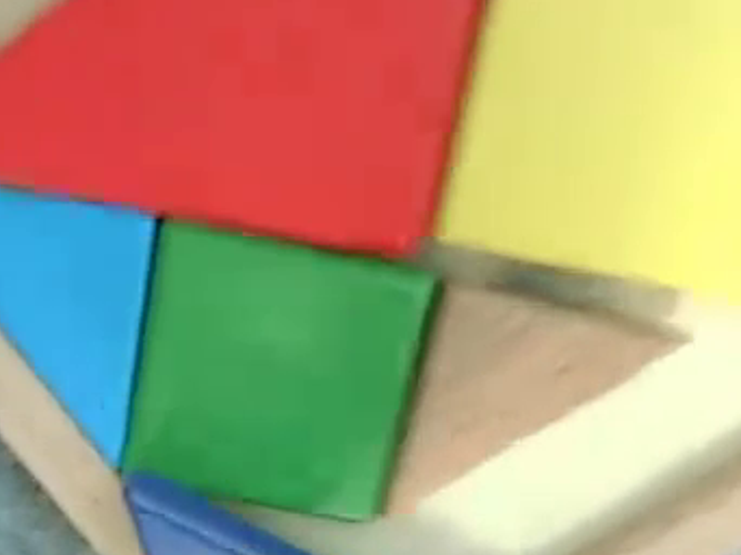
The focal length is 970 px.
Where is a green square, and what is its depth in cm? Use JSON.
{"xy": [280, 345], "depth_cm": 12.6}
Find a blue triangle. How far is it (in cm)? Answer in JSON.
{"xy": [55, 267], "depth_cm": 12.2}
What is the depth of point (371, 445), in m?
0.131
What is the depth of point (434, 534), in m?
0.144
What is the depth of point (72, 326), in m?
0.124
